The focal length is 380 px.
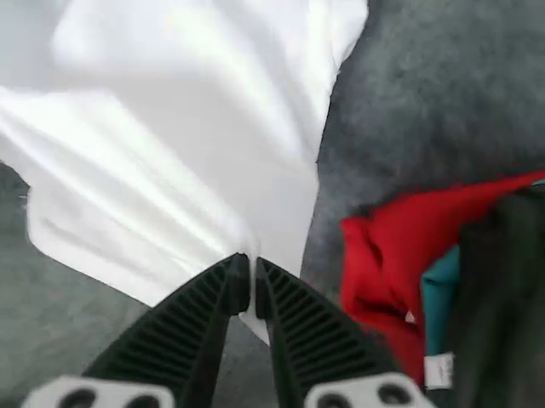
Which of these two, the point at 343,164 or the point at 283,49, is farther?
the point at 343,164

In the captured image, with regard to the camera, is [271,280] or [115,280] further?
[115,280]

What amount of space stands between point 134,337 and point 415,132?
197 millimetres

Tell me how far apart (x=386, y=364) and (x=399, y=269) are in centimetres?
12.1

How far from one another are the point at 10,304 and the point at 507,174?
315 millimetres

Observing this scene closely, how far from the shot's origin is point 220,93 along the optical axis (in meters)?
0.197

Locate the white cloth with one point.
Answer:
[171, 136]

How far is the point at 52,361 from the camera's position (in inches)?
9.53

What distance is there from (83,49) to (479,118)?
0.729 ft

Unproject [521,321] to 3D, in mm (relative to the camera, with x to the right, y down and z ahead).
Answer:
(98, 48, 157)

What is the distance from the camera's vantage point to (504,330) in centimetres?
16.1

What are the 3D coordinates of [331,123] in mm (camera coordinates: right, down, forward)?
(30, -48, 226)

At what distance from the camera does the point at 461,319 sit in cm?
17.3

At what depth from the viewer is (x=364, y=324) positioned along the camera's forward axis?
8.74 inches

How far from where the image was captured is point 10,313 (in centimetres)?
23.3

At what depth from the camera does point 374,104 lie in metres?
0.226

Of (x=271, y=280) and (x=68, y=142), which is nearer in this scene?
(x=271, y=280)

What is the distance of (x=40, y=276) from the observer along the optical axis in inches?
9.06
